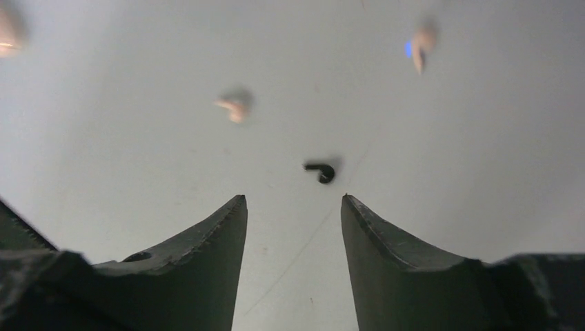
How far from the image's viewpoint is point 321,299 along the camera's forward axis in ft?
1.00

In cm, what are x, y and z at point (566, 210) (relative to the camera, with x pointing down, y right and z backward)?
(3.7, 22.8, -24.7)

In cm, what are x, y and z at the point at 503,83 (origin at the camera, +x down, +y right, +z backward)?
(-6.9, 17.3, -24.3)

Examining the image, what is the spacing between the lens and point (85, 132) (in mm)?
333

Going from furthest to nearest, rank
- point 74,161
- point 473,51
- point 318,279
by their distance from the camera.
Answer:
point 74,161 → point 318,279 → point 473,51

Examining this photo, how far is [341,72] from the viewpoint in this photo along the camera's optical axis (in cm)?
26.8

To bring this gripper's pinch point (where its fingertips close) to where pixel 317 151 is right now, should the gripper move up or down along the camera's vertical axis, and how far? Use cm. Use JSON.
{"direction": "up", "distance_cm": 3.2}

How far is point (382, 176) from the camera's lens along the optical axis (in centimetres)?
27.4

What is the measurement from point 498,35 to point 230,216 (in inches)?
10.27

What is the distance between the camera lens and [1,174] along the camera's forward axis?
367 millimetres

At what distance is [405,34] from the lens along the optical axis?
0.827 feet

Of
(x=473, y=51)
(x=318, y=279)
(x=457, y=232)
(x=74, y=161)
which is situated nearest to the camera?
(x=473, y=51)

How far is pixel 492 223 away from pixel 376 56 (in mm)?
180

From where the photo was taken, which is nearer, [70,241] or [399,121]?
[399,121]

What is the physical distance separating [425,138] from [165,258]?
24.5 centimetres

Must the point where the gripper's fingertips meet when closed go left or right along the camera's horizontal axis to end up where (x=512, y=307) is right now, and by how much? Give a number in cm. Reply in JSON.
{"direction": "right", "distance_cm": 2.8}

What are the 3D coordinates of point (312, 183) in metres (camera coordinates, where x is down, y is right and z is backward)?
(0.016, 0.017, -0.289)

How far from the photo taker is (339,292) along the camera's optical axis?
30.0 centimetres

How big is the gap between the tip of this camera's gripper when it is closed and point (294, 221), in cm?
15.4

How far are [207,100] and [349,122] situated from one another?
143 mm

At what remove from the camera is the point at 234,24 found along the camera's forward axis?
28.1cm

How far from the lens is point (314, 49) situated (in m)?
0.27

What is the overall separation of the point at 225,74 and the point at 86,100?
16.9cm

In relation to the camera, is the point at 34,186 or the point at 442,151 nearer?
the point at 442,151

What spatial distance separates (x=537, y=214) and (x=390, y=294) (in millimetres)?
259

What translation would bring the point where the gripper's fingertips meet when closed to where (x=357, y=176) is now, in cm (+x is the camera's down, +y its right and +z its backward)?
(-0.8, 5.9, -12.9)

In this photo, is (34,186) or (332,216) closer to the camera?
(332,216)
